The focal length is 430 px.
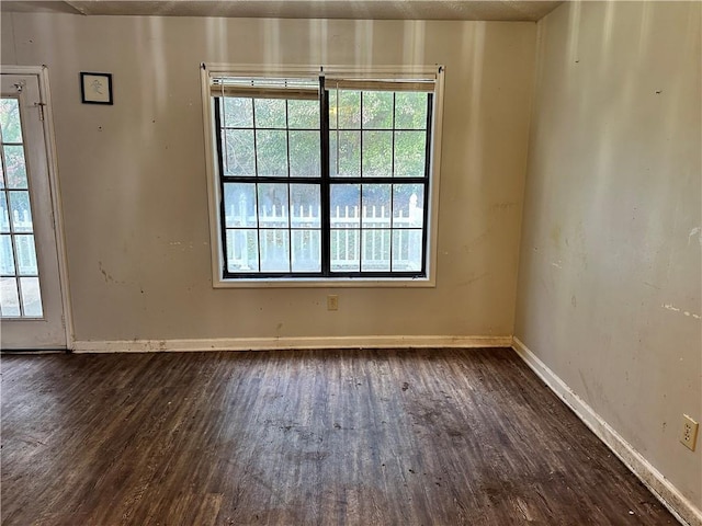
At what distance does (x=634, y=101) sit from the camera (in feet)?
6.75

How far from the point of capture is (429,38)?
10.0 feet

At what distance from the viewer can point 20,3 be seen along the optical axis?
2752mm

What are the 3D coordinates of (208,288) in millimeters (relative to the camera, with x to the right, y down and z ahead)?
(-1112, 202, 3346)

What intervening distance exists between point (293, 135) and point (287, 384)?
1827mm

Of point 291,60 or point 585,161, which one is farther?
point 291,60

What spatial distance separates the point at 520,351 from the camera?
335 cm

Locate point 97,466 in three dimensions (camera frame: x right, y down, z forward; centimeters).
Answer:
(-123, 98, 207)

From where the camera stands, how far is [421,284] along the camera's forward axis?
3.40 meters

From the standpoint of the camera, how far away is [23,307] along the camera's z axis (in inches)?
129

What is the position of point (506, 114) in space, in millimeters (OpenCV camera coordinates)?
(1152, -1103, 3174)

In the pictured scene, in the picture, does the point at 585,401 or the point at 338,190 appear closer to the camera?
the point at 585,401

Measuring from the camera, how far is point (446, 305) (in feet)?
11.3

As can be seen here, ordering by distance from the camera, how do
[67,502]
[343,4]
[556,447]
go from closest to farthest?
[67,502] < [556,447] < [343,4]

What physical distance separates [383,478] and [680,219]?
1.71 metres

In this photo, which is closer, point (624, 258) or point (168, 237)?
point (624, 258)

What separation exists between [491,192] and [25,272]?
3.60 metres

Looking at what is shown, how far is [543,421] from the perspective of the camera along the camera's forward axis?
96.9 inches

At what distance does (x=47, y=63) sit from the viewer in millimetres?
2988

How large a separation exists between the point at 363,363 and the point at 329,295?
60cm

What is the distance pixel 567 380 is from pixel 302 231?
6.99 ft

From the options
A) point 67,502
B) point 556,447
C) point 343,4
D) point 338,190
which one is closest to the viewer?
point 67,502

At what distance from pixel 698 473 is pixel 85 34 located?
423 cm
